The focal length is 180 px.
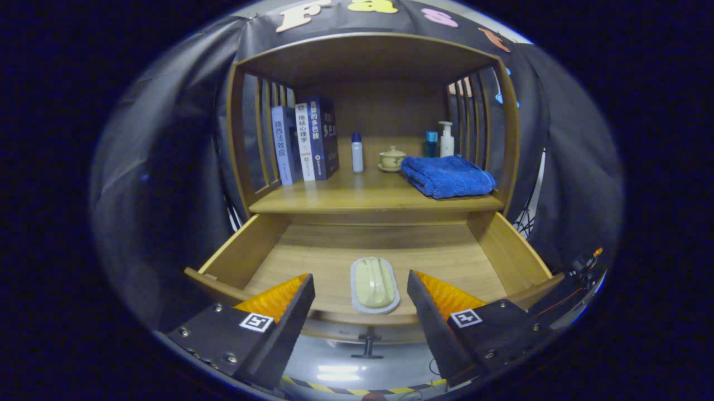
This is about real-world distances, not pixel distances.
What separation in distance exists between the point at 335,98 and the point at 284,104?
0.17 meters

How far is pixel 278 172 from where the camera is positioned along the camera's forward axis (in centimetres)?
44.9

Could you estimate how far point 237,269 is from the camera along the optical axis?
10.25 inches

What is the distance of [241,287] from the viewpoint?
0.26m

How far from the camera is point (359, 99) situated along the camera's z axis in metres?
0.51

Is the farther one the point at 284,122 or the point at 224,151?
the point at 224,151

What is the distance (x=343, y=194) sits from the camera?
37.2 cm

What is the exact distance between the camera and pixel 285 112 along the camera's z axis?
392mm

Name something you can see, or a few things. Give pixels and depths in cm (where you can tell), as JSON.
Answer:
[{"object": "small white bottle", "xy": [357, 152], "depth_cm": 50.2}, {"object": "pump bottle", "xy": [446, 139], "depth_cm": 47.0}, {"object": "saucer", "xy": [390, 170], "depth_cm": 50.5}, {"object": "whitish oval dish", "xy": [374, 284]}, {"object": "wooden drawer", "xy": [240, 253], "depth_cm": 27.7}, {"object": "folded blue towel", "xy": [447, 175], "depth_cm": 31.2}]

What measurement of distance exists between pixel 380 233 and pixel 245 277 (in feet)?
1.07

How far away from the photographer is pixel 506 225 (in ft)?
0.85

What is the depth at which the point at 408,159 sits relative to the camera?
0.42 metres

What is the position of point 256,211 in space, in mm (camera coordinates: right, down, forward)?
(-215, 9, 334)

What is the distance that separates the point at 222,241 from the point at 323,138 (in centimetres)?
60.2

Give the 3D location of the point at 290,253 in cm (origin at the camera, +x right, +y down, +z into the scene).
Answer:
(-15.7, 11.5, 37.3)

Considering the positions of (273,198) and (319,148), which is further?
(319,148)

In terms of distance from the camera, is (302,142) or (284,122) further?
(302,142)

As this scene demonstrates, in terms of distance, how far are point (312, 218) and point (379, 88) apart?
52.3cm
